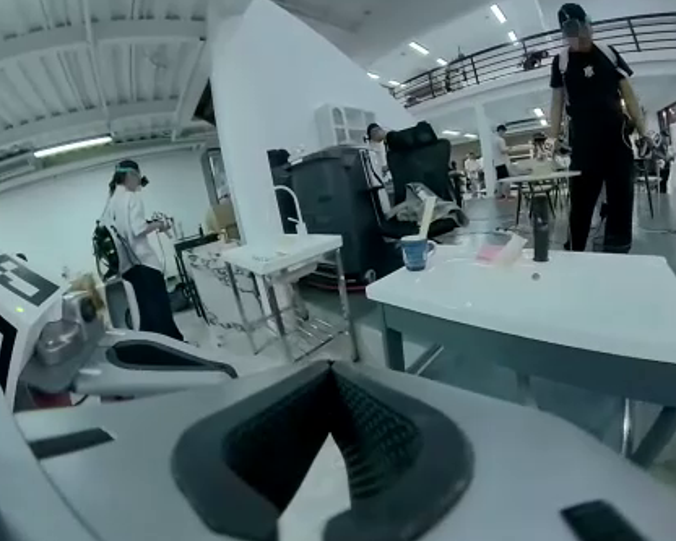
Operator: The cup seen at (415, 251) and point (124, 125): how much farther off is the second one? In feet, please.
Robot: 7.0 ft
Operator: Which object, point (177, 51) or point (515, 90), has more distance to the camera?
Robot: point (515, 90)
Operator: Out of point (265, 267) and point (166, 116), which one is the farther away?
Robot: point (166, 116)
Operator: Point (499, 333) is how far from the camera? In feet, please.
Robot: 1.4 ft
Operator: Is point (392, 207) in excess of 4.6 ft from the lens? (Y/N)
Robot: Y
